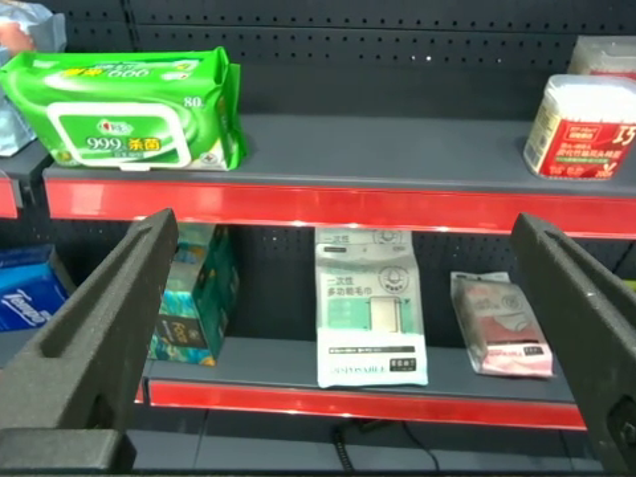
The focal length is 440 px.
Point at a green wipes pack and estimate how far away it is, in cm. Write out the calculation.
Pixel: (131, 111)
Edge pixels: (22, 112), (235, 108)
Size in pixels = √((235 − 22)² + (112 − 108)²) = 213 px
Physical size ≈ 18.5 cm
Distance = focal length × physical size ÷ size in pixels = 440 × 18.5 ÷ 213 = 38.2 cm
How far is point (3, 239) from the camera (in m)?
0.839
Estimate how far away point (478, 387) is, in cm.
69.5
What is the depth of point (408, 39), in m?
0.606
